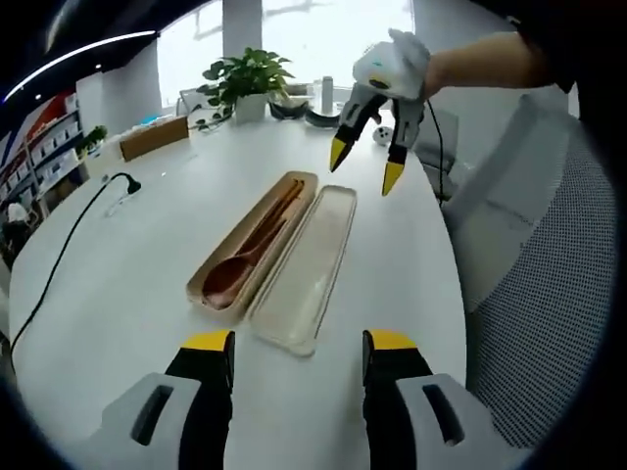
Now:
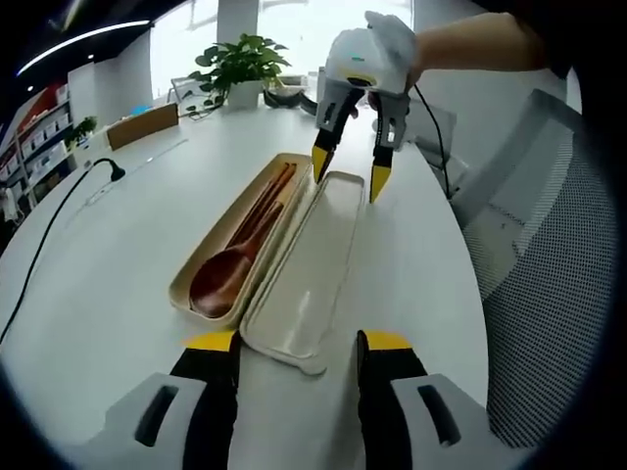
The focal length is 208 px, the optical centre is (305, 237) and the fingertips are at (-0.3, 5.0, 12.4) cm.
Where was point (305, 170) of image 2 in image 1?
[311, 187]
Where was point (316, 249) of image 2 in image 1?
[311, 255]
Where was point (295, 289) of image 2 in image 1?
[291, 288]
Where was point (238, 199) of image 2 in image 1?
[247, 214]
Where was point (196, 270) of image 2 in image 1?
[208, 271]
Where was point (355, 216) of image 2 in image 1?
[345, 226]
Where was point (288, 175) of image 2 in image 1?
[296, 191]
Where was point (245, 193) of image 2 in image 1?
[253, 208]
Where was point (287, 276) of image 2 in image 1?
[285, 278]
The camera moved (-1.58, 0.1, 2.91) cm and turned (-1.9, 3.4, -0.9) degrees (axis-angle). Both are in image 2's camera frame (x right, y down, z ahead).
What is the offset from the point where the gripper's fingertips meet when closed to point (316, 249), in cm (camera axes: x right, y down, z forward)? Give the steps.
In image 1: (311, 255)
Lens distortion: small
With the camera's turn undone = (311, 255) rotated by (1.9, -3.4, 0.9) degrees = (298, 248)
Shift in x = 298 − 316 = -18 px
Pixels from centre = 298 − 305 = -7 px
Depth = (focal length × move right − pixels from centre × move ahead) ÷ shift = (208 × (-1.58) − (-7) × 2.91) ÷ (-18) = (-328.64 − (-20.37)) ÷ (-18) = -308.27 ÷ (-18) = 17.1 cm
Right of the camera = (x − centre x) × depth ÷ focal length = (316 − 305) × 17.1 ÷ 208 = 0.9 cm
Down from the camera = (y − centre y) × depth ÷ focal length = (249 − 237) × 17.1 ÷ 208 = 1.0 cm
From the fingertips = (right, down, depth) − fingertips = (0.9, 1.0, 17.1) − (-0.3, 5.0, 12.4) = (1.2, -4.0, 4.7) cm
Would the fingertips close on that exact spot? no
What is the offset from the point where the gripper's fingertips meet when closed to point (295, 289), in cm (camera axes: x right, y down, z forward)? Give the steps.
In image 1: (291, 288)
Lens distortion: small
With the camera's turn undone = (291, 288) rotated by (1.9, -3.4, 0.9) degrees = (278, 281)
Shift in x = 278 − 295 = -17 px
Pixels from centre = 278 − 305 = -27 px
Depth = (focal length × move right − pixels from centre × move ahead) ÷ shift = (208 × (-1.58) − (-27) × 2.91) ÷ (-17) = (-328.64 − (-78.57)) ÷ (-17) = -250.07 ÷ (-17) = 14.7 cm
Right of the camera = (x − centre x) × depth ÷ focal length = (295 − 305) × 14.7 ÷ 208 = -0.7 cm
Down from the camera = (y − centre y) × depth ÷ focal length = (289 − 237) × 14.7 ÷ 208 = 3.7 cm
From the fingertips = (right, down, depth) − fingertips = (-0.7, 3.7, 14.7) − (-0.3, 5.0, 12.4) = (-0.4, -1.3, 2.3) cm
Would the fingertips close on that exact spot? no
